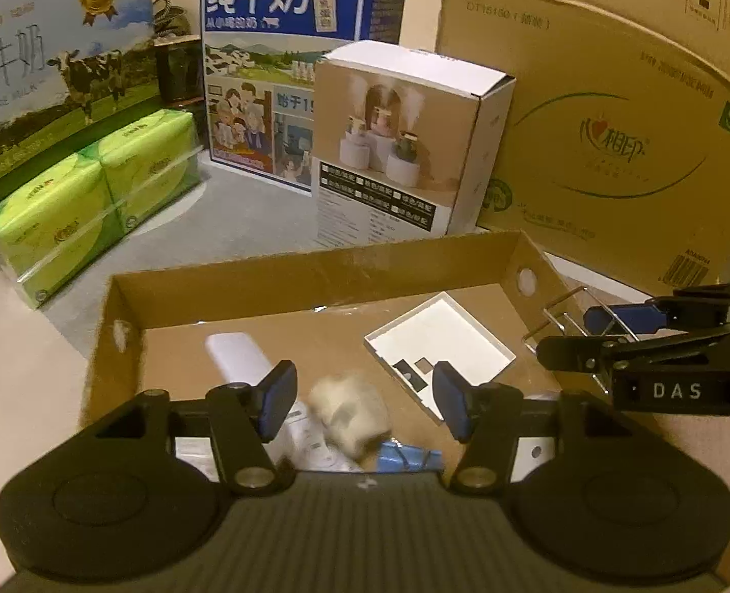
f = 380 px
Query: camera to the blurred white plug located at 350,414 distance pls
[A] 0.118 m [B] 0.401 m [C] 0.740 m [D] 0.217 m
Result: [D]
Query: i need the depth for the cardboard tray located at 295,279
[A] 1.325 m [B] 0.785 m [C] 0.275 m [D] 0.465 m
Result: [C]
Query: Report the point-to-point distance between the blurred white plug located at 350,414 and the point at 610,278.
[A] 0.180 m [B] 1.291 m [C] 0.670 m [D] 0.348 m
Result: [D]
